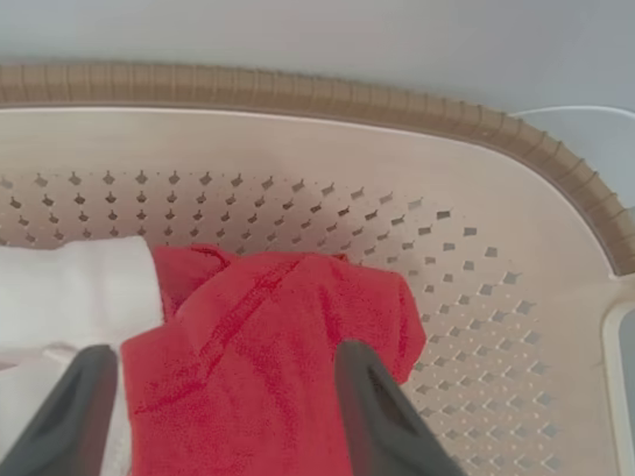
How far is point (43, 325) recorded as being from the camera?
14.9 cm

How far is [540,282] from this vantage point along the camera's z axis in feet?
0.749

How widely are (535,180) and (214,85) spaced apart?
118mm

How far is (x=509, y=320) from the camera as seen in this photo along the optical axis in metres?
0.239

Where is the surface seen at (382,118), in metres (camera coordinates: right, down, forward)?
(0.023, -0.042, 0.212)

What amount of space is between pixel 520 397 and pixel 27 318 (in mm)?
187

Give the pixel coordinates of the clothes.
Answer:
(238, 464)

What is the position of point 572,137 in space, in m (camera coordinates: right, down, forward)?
(0.102, -0.039, 0.249)

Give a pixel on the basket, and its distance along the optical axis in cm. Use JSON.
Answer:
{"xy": [178, 80], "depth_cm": 17.8}

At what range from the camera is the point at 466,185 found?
0.230 m

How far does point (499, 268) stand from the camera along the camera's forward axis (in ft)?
0.787

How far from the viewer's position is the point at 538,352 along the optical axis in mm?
228

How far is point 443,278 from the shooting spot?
26.1 centimetres

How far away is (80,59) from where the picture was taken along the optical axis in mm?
203
